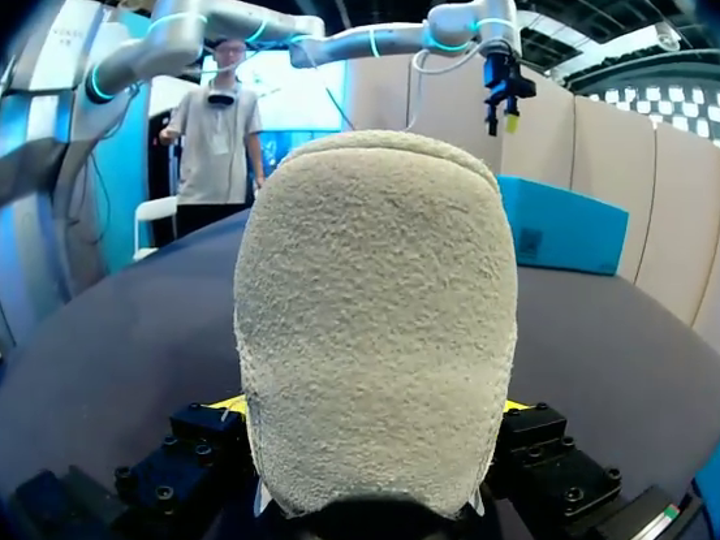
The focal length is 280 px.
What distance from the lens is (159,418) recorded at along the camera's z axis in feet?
0.368

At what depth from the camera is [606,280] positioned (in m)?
0.363

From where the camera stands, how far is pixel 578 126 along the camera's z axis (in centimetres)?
149.2

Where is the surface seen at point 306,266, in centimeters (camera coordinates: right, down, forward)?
(-1.1, -0.1, 5.4)

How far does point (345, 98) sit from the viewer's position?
1.755m

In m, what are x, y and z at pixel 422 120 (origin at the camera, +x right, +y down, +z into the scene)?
(0.425, -1.061, 1.691)

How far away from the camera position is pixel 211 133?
1.091 m

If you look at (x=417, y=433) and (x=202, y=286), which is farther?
(x=202, y=286)

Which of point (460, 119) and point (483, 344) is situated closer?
point (483, 344)

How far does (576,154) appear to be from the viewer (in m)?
1.597

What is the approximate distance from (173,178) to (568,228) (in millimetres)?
2923

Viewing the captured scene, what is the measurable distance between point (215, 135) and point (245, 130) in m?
0.191

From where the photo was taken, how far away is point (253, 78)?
1.469 metres

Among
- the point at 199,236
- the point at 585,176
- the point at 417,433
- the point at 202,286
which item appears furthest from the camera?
the point at 585,176

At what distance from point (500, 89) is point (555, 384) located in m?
0.547

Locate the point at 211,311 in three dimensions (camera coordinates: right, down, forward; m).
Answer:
(-0.143, 0.037, 0.234)

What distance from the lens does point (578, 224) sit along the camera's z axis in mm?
363

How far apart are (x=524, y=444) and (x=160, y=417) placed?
7.10 inches

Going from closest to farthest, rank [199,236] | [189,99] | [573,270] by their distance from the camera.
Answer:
1. [573,270]
2. [199,236]
3. [189,99]

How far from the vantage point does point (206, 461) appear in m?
0.051

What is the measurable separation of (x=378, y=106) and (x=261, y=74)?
0.881 m

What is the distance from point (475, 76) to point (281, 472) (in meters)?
2.163

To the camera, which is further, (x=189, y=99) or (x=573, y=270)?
(x=189, y=99)
